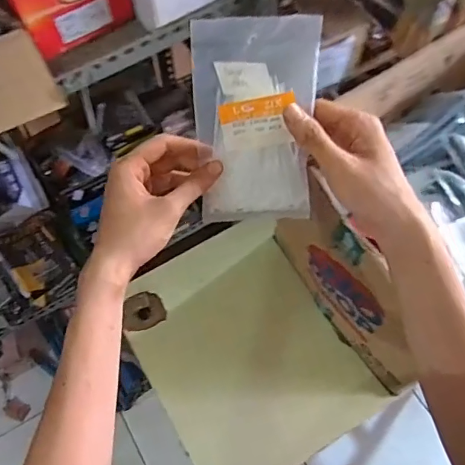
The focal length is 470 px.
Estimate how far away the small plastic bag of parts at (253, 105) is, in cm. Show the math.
Edge pixels: (254, 16), (262, 216)
Real size ≈ 16.2 cm
Apparent size = √((262 − 254)² + (216 − 16)²) = 200 px
Depth = focal length × real size / apparent size = 470 × 16.2 / 200 = 38.1 cm
